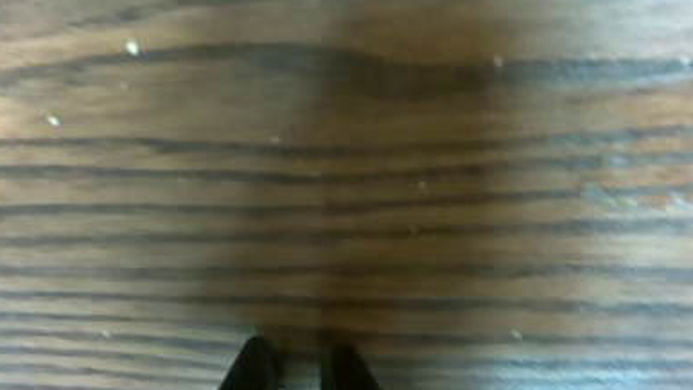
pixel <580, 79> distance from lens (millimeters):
81
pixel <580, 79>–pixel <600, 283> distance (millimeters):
31
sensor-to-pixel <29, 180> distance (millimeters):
98
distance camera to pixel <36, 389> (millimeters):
110
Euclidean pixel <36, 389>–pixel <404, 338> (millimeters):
71
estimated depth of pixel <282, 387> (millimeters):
102
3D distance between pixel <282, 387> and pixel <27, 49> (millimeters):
71
